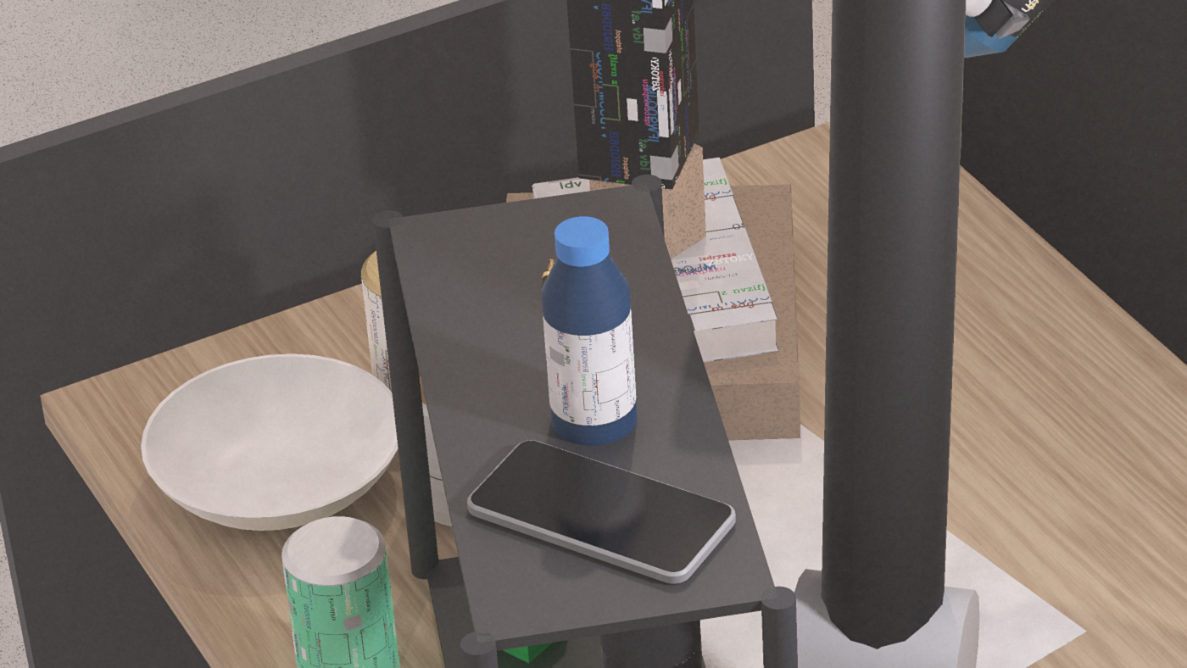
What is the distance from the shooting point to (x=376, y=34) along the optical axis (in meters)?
2.80

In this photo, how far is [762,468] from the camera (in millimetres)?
2529

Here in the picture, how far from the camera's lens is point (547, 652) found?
2377 mm

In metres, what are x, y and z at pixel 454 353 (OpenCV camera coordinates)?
(-0.083, 0.012, 2.171)

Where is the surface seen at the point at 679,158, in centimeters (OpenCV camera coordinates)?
(6.0, -12.2, 253.5)

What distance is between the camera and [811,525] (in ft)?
8.13

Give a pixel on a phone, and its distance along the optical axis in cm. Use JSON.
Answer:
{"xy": [602, 511], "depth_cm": 203.3}

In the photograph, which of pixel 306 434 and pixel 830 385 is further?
pixel 306 434

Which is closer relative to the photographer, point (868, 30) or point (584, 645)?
point (868, 30)

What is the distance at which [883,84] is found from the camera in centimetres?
195.5

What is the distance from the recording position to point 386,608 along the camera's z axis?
7.584 feet

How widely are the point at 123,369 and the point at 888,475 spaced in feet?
2.58

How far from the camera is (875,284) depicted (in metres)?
2.01

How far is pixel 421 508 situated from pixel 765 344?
29.0cm

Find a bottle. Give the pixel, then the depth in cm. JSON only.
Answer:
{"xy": [588, 337], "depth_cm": 204.7}

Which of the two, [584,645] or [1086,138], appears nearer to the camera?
[584,645]

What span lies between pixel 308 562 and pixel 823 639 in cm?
35.2

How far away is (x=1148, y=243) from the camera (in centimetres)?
271.5

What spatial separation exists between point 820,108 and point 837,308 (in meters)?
2.18
